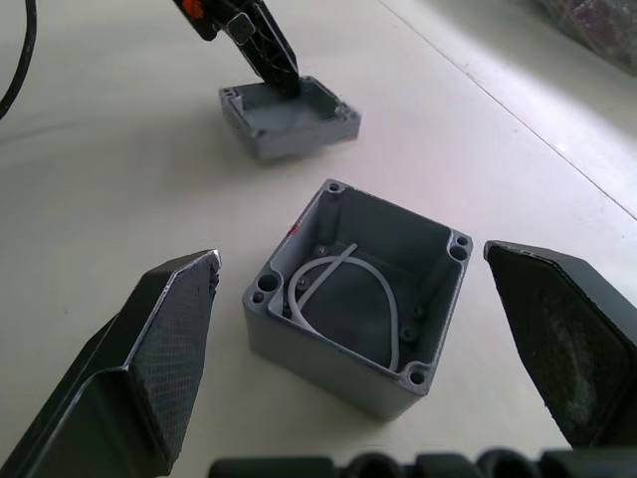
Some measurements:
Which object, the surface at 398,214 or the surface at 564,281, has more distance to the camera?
surface at 398,214
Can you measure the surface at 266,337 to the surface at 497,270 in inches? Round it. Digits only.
3
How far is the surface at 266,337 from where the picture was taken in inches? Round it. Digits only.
6
